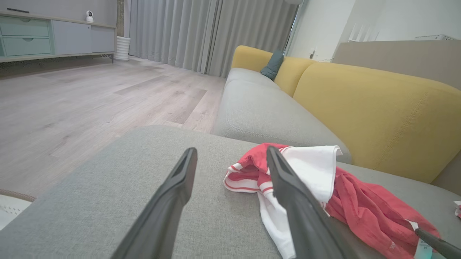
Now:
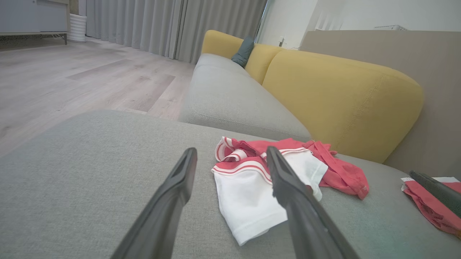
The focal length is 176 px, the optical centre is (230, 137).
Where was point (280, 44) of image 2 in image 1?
[311, 56]
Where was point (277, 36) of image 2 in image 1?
[307, 49]
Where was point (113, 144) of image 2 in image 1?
[169, 157]
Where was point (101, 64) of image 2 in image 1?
[142, 80]
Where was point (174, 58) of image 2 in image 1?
[205, 73]
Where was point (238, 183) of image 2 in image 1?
hidden
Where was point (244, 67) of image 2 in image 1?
[273, 79]
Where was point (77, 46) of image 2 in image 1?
[122, 64]
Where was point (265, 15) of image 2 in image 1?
[295, 28]
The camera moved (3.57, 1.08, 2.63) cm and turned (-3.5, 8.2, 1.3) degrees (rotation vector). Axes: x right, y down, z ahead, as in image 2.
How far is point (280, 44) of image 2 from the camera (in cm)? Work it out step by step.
Match in image 1: (311, 56)
Lens distortion: small
Corrected for the turn = (311, 56) rotated by (3.5, -8.2, -1.3) degrees = (282, 46)
Disparity in x = 282 − 280 = 2 px, too small to triangulate
Depth by eye ≈ 222.8 cm
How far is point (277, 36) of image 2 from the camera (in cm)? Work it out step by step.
Match in image 1: (307, 49)
Lens distortion: small
Corrected for the turn = (307, 49) rotated by (3.5, -8.2, -1.3) degrees = (278, 39)
Disparity in y = 39 − 36 = 3 px, too small to triangulate
Depth by eye ≈ 236.8 cm
